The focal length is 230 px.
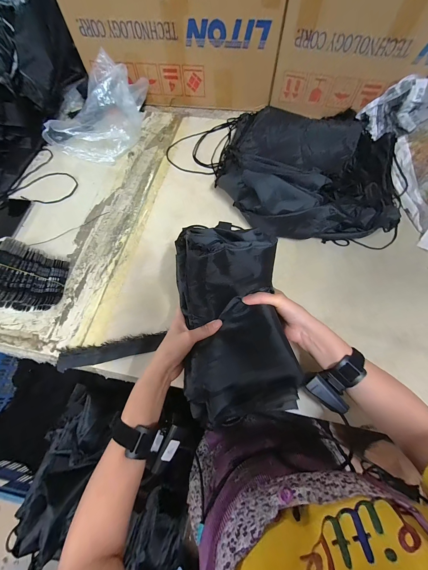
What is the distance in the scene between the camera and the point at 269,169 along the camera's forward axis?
50.1cm

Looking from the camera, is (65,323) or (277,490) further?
(65,323)

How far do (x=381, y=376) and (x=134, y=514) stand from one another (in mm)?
519

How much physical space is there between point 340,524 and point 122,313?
0.42 meters

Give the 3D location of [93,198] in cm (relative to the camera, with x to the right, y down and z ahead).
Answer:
(-31.4, -22.7, 58.9)

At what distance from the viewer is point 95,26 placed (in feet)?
1.98

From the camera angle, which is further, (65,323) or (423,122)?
(423,122)

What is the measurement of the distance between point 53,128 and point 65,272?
45.4 cm

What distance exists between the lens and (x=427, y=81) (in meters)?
0.56

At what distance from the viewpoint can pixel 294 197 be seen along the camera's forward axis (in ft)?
1.56

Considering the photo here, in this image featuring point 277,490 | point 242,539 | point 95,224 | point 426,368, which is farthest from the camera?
point 95,224

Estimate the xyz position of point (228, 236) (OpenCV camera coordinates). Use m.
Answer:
(0.022, -0.072, 0.333)

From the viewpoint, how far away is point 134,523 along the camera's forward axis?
436 millimetres

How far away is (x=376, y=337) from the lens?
443 millimetres

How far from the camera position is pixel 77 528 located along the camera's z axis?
24.3 centimetres

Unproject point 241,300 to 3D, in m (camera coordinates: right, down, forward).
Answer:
(0.047, 0.026, 0.381)

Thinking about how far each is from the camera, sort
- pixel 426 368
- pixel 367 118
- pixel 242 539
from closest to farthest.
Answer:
pixel 242 539, pixel 426 368, pixel 367 118

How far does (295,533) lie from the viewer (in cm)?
20.9

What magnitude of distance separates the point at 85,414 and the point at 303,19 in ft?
3.46

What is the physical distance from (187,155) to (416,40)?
593 mm

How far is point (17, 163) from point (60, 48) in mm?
441

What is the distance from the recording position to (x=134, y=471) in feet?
0.89

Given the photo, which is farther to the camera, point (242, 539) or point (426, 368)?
point (426, 368)
